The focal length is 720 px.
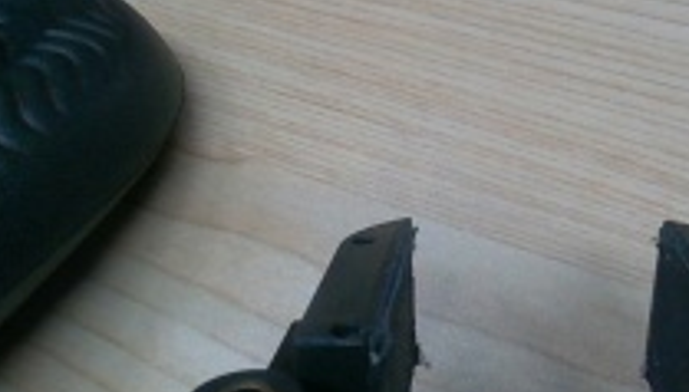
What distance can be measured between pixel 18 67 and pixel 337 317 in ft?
0.293

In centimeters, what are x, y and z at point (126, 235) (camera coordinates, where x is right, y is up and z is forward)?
(-4.1, -0.8, 14.6)

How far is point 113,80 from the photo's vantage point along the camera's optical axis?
0.458 ft

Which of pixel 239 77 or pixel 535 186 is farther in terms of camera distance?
pixel 239 77

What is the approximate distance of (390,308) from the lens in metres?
0.080

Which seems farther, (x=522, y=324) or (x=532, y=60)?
(x=532, y=60)

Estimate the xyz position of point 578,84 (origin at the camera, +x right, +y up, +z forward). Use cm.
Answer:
(5.2, 2.5, 15.4)

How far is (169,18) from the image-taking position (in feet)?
0.602

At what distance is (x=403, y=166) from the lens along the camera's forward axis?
0.482ft

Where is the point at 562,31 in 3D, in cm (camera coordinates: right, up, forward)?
(5.1, 3.8, 16.4)

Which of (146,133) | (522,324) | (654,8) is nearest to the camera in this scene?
(522,324)

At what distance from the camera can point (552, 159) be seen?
0.142m

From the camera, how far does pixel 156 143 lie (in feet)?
0.480

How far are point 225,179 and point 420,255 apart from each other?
4.4 cm

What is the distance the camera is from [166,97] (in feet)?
0.491

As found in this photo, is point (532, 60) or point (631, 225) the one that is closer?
point (631, 225)

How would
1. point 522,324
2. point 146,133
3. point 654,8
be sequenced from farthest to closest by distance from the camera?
point 654,8 > point 146,133 > point 522,324

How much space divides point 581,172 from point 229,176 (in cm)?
7.1

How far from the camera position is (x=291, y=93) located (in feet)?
0.536

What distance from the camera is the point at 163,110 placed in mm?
147

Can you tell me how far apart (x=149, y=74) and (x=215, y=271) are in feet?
0.132

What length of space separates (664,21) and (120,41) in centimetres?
11.8

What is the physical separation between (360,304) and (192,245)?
7.1cm
